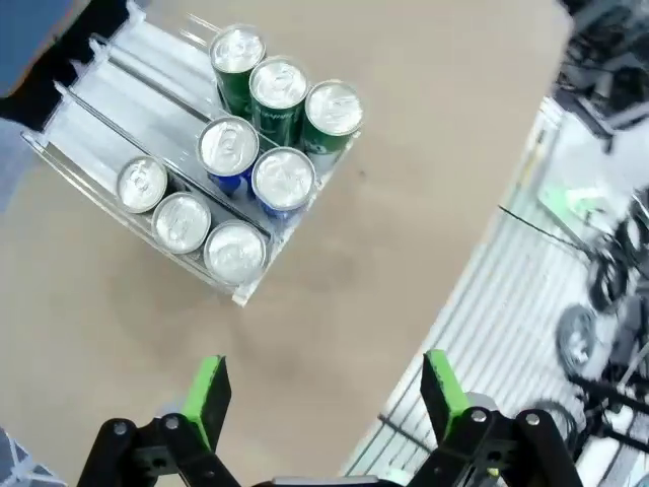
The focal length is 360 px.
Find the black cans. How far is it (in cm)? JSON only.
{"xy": [183, 218], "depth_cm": 29.3}
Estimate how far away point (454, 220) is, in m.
0.461
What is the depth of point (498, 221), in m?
0.621
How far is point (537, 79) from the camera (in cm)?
49.5
